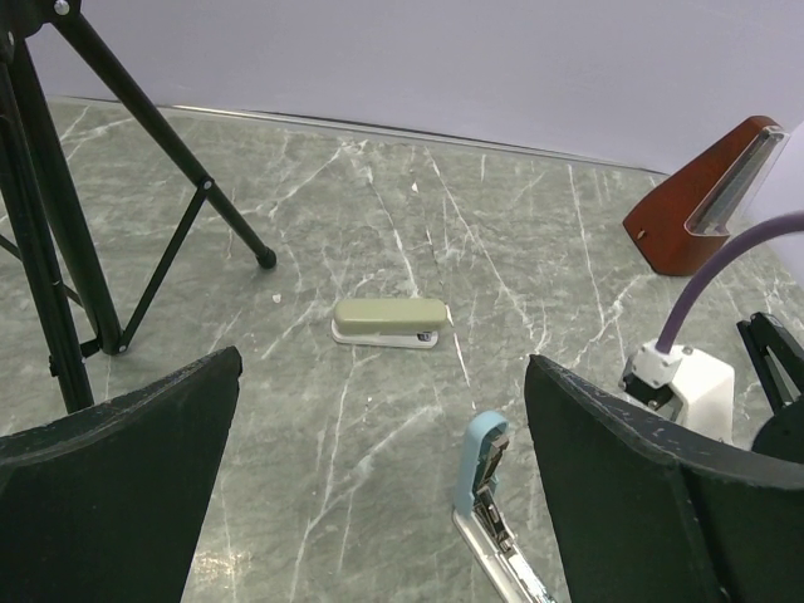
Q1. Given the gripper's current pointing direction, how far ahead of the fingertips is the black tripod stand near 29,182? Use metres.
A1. 0.09

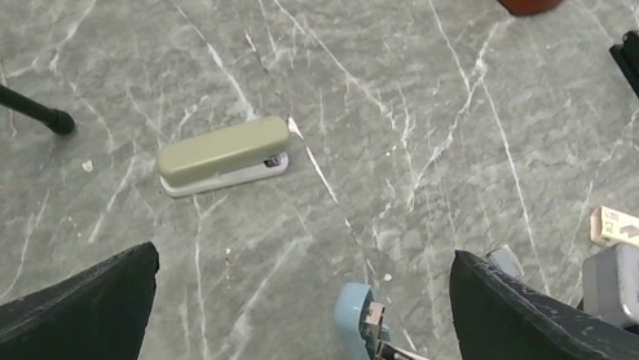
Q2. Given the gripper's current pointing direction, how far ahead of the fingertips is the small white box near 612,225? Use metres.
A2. 0.19

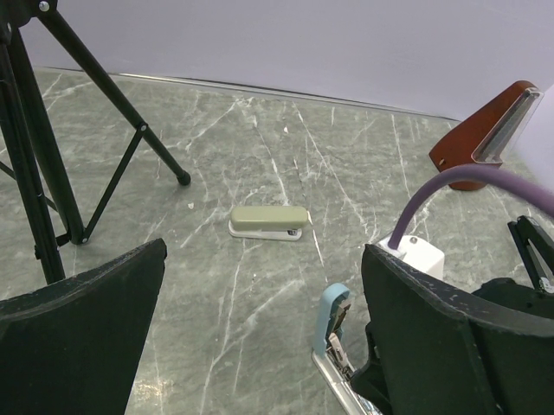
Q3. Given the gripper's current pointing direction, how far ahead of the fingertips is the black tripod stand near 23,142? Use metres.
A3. 0.09

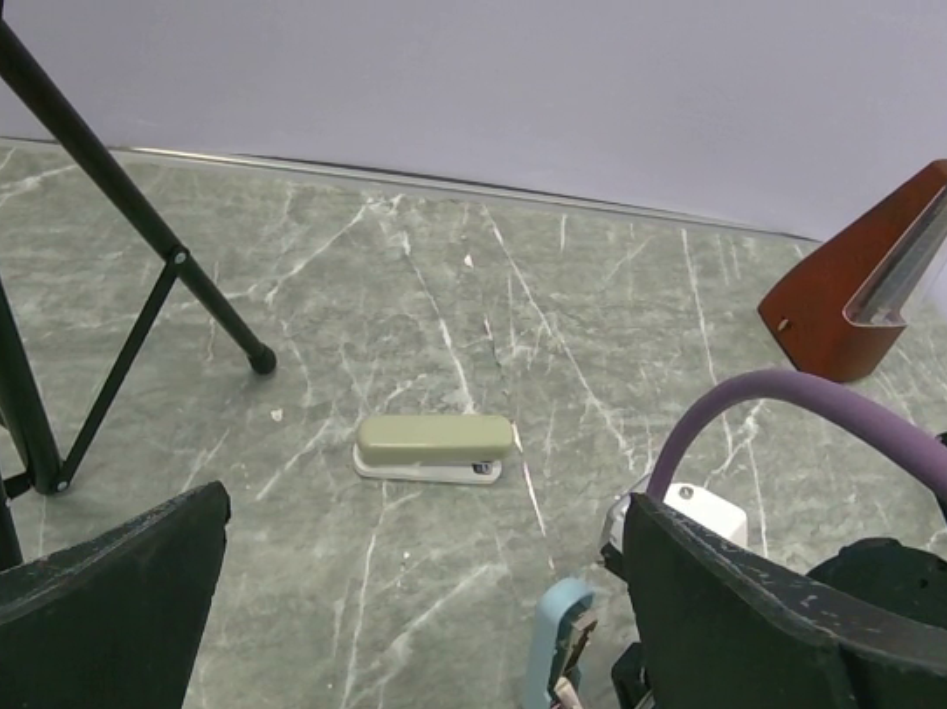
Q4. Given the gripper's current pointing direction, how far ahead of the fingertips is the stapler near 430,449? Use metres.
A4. 0.19

